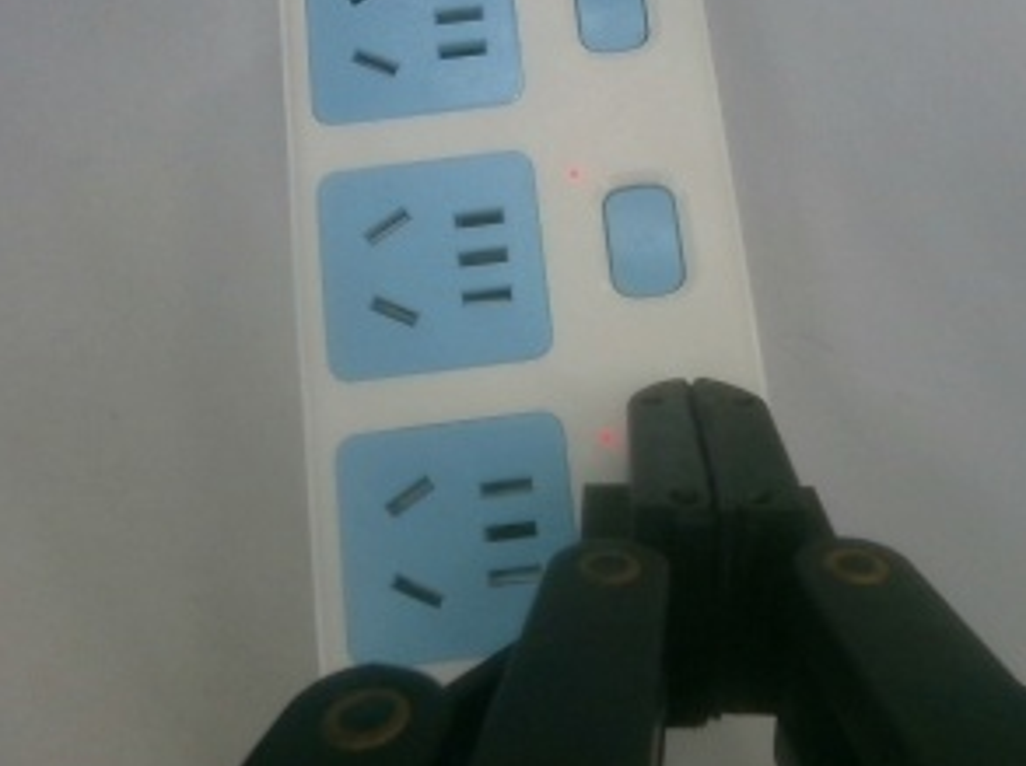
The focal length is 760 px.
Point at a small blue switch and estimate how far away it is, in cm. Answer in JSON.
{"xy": [646, 239], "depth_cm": 11.9}
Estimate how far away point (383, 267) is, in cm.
11.7
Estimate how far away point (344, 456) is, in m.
0.113
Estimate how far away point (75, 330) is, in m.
0.146
